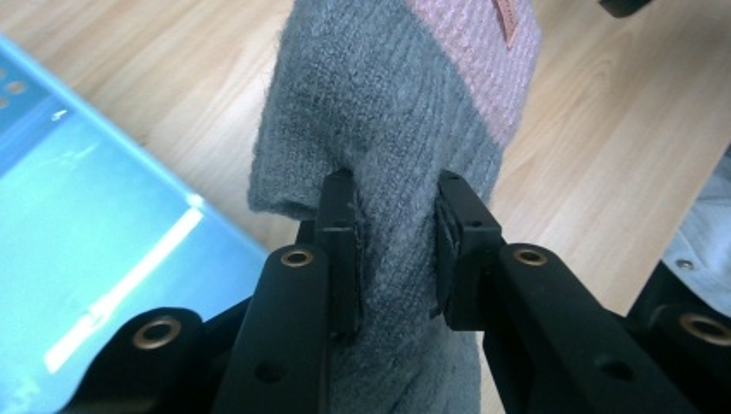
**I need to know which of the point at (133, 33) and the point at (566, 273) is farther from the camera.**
the point at (133, 33)

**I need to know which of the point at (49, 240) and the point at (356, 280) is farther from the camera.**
the point at (49, 240)

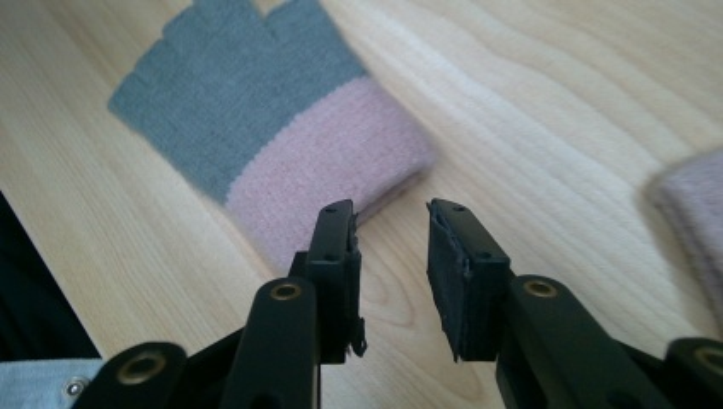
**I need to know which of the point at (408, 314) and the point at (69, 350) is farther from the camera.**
the point at (69, 350)

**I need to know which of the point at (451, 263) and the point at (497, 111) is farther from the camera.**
the point at (497, 111)

